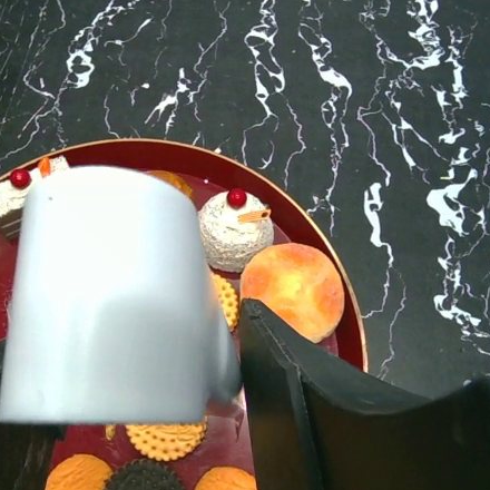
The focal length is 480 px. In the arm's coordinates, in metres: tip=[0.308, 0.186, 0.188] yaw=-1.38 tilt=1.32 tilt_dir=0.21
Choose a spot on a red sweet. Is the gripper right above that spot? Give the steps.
Red sweet: pixel (236, 197)
Going straight down, the gripper lands at: (158, 309)
Error right in the picture ≈ 0.035 m
Error up in the picture ≈ 0.118 m
Picture right, in the arm's axes = (cos(yaw), sin(yaw)) = (cos(-1.38), sin(-1.38)) = (0.190, -0.982)
Picture up, in the arm's axes = (-sin(yaw), cos(yaw)) = (0.982, 0.190)
Move = error right · picture right + error up · picture up = 0.035 · (0.190, -0.982) + 0.118 · (0.982, 0.190) = (0.123, -0.012) m
New position = tip + move = (0.308, 0.186) + (0.123, -0.012) = (0.431, 0.174) m
Distance to move = √(0.123² + (-0.012)²) = 0.124 m
Lined up (within 0.02 m)? 0.124 ≥ 0.02, so no
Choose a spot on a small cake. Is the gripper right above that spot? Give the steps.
Small cake: pixel (236, 236)
Going straight down, the gripper lands at: (158, 309)
Error right in the picture ≈ 0.034 m
Error up in the picture ≈ 0.096 m
Picture right, in the arm's axes = (cos(yaw), sin(yaw)) = (cos(-1.38), sin(-1.38)) = (0.190, -0.982)
Picture up, in the arm's axes = (-sin(yaw), cos(yaw)) = (0.982, 0.190)
Move = error right · picture right + error up · picture up = 0.034 · (0.190, -0.982) + 0.096 · (0.982, 0.190) = (0.101, -0.015) m
New position = tip + move = (0.308, 0.186) + (0.101, -0.015) = (0.409, 0.171) m
Distance to move = √(0.101² + (-0.015)²) = 0.102 m
Lined up (within 0.02 m)? 0.102 ≥ 0.02, so no
